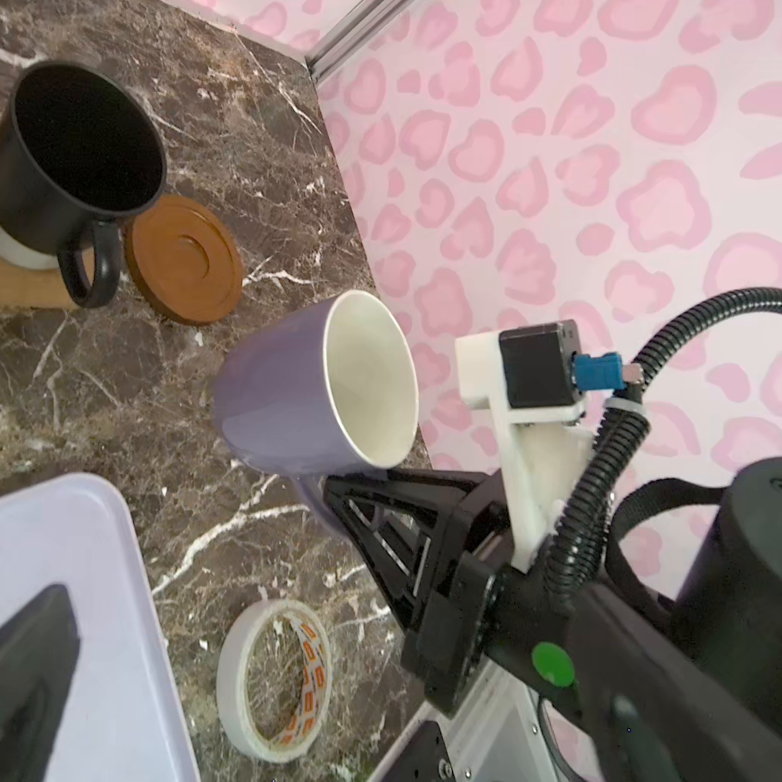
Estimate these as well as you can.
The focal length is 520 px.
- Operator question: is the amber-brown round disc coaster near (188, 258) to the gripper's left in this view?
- Yes.
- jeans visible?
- No.
